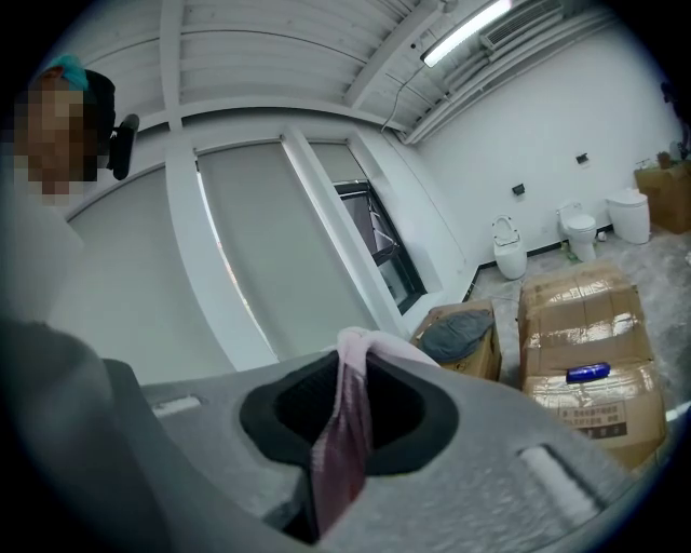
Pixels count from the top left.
1. For this image, is the point at column 317, row 285 less than 2 meters away from the camera? Answer yes or no.
yes
2. For the log: distance between the point at column 334, row 201 and the point at column 235, row 238? Reply in plain English.
Looks like 0.78 meters.
3. What depth does the camera see the point at column 427, row 127 at? Reply in plain English.
2.05 meters.
4. How far is the point at column 301, row 127 from where the picture was taken? Reply in plain English.
1.33 meters, roughly.
5. how far away is the point at column 235, row 238 from the camera in this shot
Reply in plain English.
Around 0.99 meters.
6. What's the distance from my viewpoint to the point at column 363, row 322? Reply in plain English.
It's 1.34 meters away.
